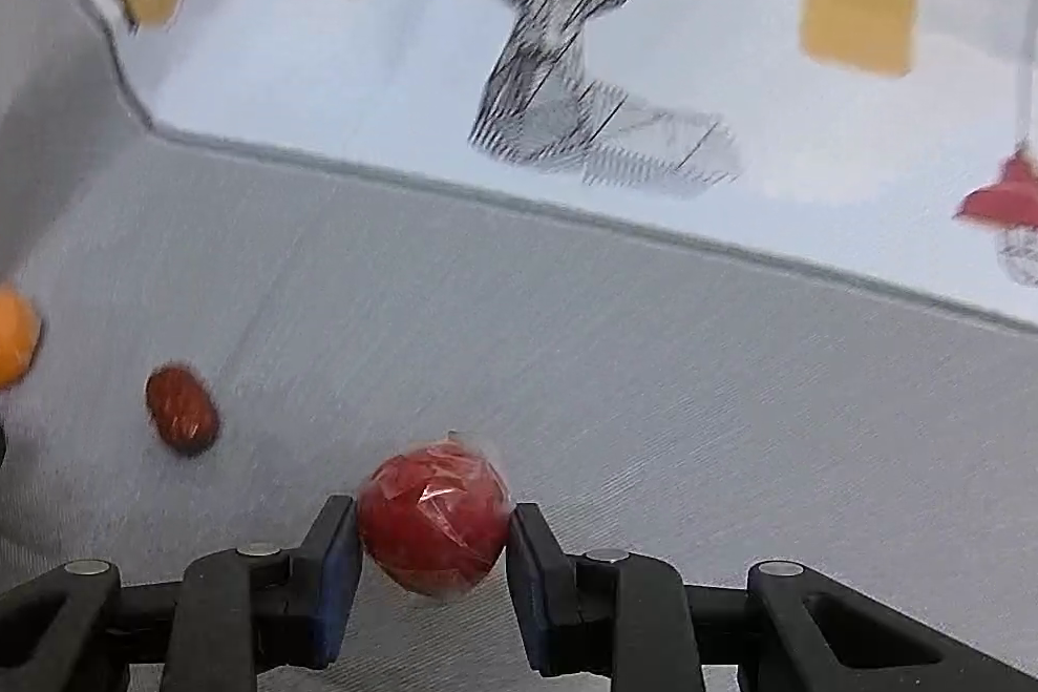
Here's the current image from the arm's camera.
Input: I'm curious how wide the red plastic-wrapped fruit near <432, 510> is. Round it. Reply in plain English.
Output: Just about 1 inch.
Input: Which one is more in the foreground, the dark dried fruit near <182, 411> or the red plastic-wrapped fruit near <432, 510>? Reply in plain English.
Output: It looks like the red plastic-wrapped fruit is nearer.
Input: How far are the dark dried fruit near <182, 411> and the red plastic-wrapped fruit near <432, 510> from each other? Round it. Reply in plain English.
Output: It's about 5 inches.
